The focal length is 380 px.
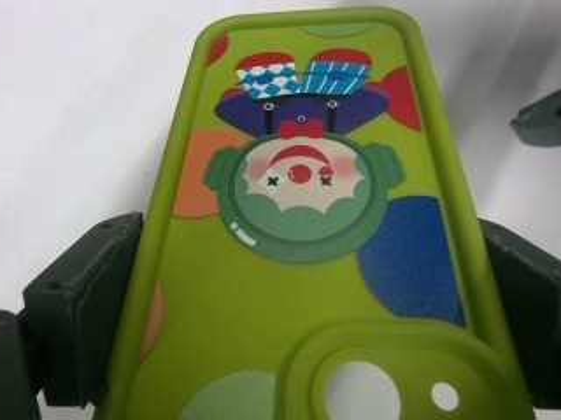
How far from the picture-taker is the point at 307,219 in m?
0.079

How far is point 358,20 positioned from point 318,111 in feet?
0.141

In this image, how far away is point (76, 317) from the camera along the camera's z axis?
0.058m

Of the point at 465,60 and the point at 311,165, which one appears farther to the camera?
the point at 465,60

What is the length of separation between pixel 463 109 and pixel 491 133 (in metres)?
0.018

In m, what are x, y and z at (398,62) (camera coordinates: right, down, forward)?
(0.032, -0.041, 0.105)

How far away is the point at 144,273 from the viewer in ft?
0.244

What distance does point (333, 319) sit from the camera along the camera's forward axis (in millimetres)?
69

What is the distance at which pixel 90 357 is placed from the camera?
0.062m

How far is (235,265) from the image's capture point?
7.5 cm

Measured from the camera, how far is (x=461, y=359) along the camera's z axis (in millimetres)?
63

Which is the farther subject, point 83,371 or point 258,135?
point 258,135

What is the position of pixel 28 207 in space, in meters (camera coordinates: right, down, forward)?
(-0.119, -0.001, 0.172)

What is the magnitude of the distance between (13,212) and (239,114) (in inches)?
5.45

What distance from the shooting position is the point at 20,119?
191mm

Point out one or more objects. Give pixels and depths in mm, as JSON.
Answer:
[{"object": "case", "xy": [309, 244], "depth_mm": 76}]

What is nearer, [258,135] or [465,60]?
[258,135]

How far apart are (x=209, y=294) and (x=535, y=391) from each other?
0.058 meters
